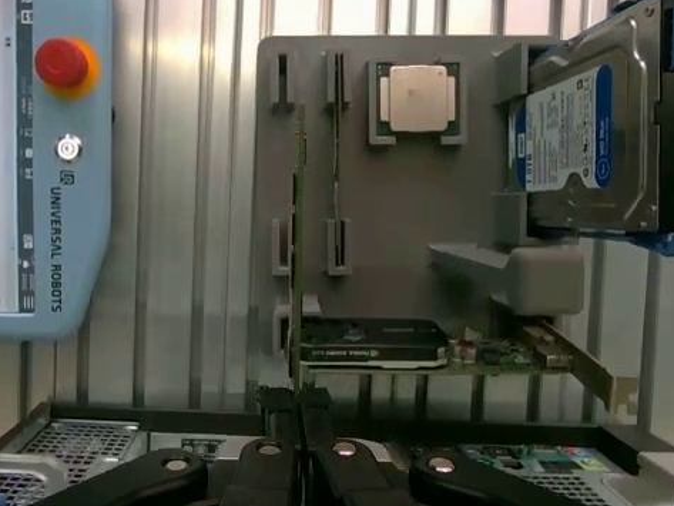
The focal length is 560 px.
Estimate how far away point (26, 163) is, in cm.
35.6
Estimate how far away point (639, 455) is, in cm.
33.8
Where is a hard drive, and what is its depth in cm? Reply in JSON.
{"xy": [606, 133], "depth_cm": 26.8}
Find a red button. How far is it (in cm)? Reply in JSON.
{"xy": [61, 64], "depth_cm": 32.8}
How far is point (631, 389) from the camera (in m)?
0.268
